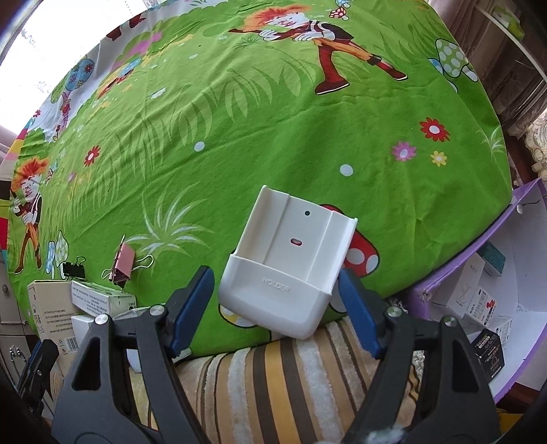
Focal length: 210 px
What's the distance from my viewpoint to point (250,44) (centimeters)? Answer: 20.1 cm
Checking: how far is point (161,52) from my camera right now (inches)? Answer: 9.2 in
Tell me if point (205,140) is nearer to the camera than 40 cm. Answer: Yes
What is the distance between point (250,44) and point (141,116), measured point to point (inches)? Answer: 6.3 in
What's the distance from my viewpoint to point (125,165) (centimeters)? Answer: 17.4 cm
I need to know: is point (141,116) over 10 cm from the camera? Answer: Yes
